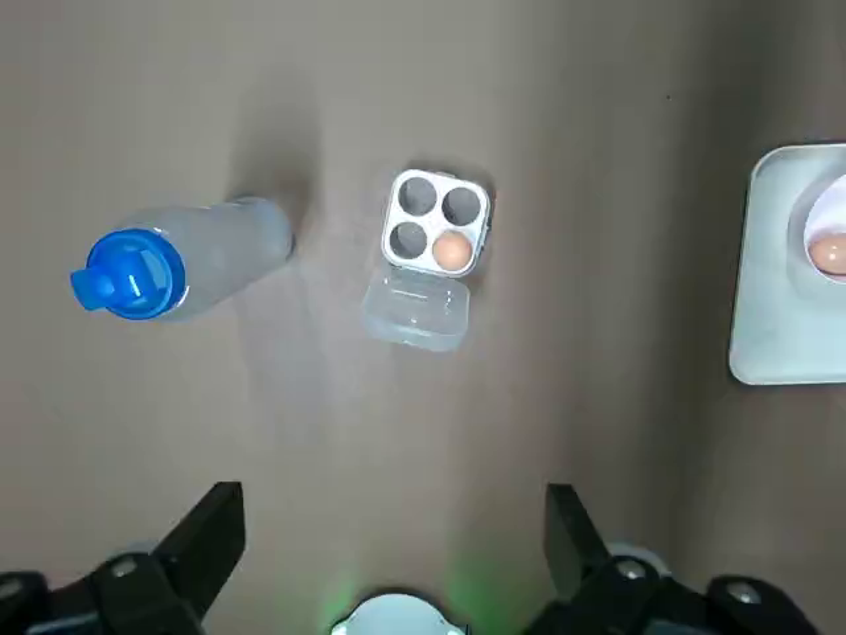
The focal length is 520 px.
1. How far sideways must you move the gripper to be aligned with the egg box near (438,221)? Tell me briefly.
Just about 1.5 cm to the right.
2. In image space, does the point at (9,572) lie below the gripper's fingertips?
Yes.
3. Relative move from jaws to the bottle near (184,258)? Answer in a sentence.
Move 16.9 cm to the left, 7.1 cm up and 22.0 cm forward.
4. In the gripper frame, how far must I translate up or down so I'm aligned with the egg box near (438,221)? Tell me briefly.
Should be 11.0 cm up.
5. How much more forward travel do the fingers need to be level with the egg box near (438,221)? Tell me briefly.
About 41.0 cm.
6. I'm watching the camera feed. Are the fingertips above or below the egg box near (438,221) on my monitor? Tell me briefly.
In the picture, the fingertips are below the egg box near (438,221).
